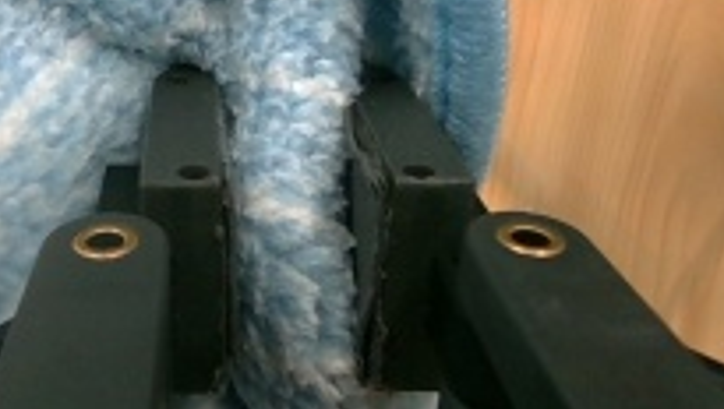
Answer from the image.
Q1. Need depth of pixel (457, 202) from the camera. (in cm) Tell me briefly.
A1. Seen from the camera, pixel (457, 202) lies at a depth of 8.4 centimetres.

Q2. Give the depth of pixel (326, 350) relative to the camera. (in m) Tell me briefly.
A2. Pixel (326, 350) sits 0.090 metres from the camera.

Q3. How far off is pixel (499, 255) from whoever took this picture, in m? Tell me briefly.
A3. The z-distance from the camera to pixel (499, 255) is 0.076 metres.

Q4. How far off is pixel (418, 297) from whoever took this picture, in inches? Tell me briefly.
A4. From the lens, pixel (418, 297) is about 3.4 inches away.

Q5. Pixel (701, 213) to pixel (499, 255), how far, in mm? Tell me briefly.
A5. Pixel (499, 255) lies at a distance from pixel (701, 213) of about 201 millimetres.

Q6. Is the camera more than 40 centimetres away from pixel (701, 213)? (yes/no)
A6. No

